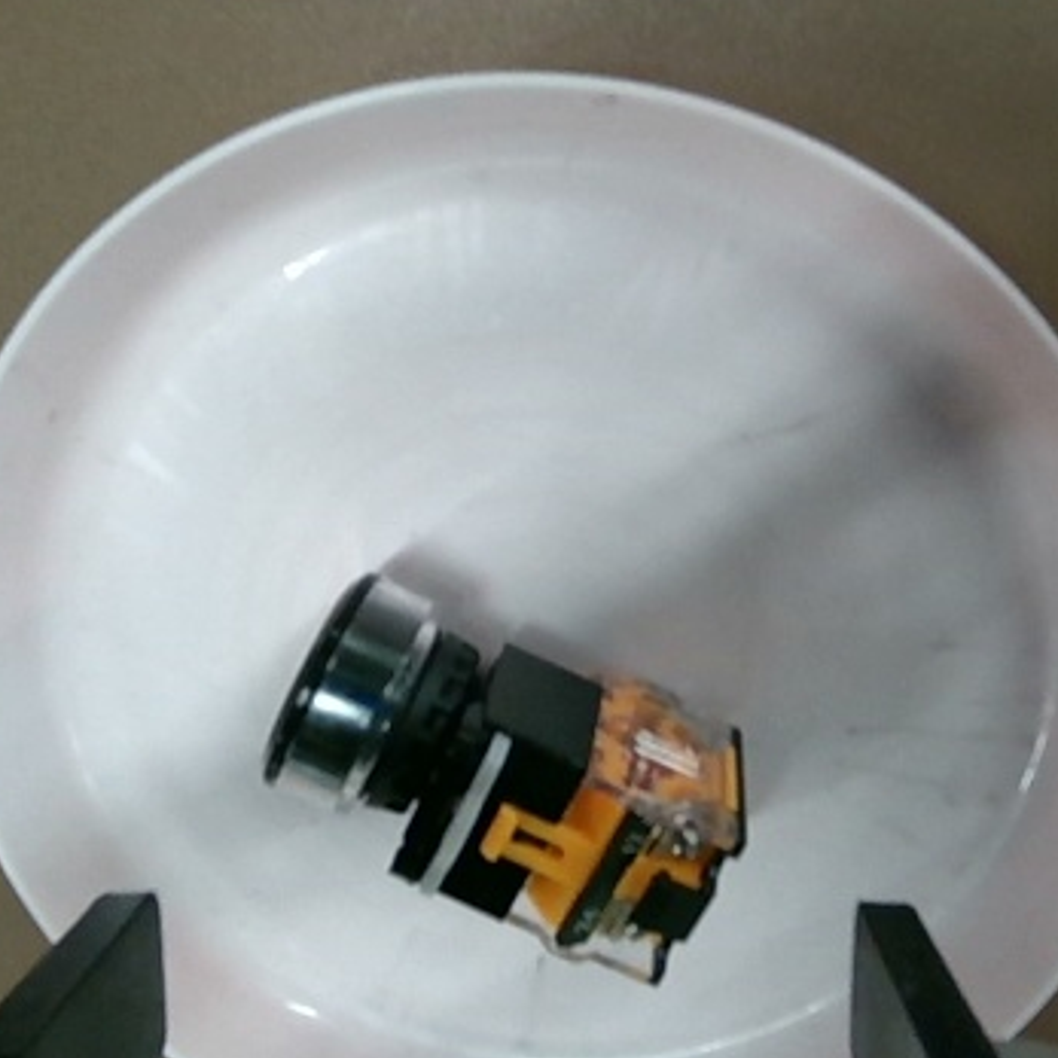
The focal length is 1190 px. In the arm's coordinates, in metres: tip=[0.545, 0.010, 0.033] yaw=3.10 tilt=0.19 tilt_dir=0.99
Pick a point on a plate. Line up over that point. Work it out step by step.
Plate: pixel (833, 376)
Spot straight below the gripper: (523, 909)
Offset right in the image ≈ 0.043 m
Offset up in the image ≈ 0.071 m
Image right, in the arm's axes = (cos(yaw), sin(yaw)) = (cos(3.10), sin(3.10)) = (-0.999, 0.042)
Image up, in the arm's axes = (-sin(yaw), cos(yaw)) = (-0.042, -0.999)
Move = offset right * image right + offset up * image up = 0.043 * (-0.999, 0.042) + 0.071 * (-0.042, -0.999) = (-0.046, -0.069) m
Target = tip + move = (0.545, 0.010) + (-0.046, -0.069) = (0.499, -0.059) m
Length of the move = sqrt((-0.046)^2 + (-0.069)^2) = 0.083 m
Lined up before the move (within 0.02 m)? 0.083 >= 0.02, so no
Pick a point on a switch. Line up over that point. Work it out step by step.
Switch: pixel (529, 788)
Spot straight below the gripper: (523, 909)
Offset right in the image ≈ 0.001 m
Offset up in the image ≈ 0.019 m
Image right, in the arm's axes = (cos(yaw), sin(yaw)) = (cos(3.10), sin(3.10)) = (-0.999, 0.042)
Image up, in the arm's axes = (-sin(yaw), cos(yaw)) = (-0.042, -0.999)
Move = offset right * image right + offset up * image up = 0.001 * (-0.999, 0.042) + 0.019 * (-0.042, -0.999) = (-0.002, -0.019) m
Target = tip + move = (0.545, 0.010) + (-0.002, -0.019) = (0.543, -0.009) m
Length of the move = sqrt((-0.002)^2 + (-0.019)^2) = 0.019 m
Lined up before the move (within 0.02 m)? 0.019 < 0.02, so yes
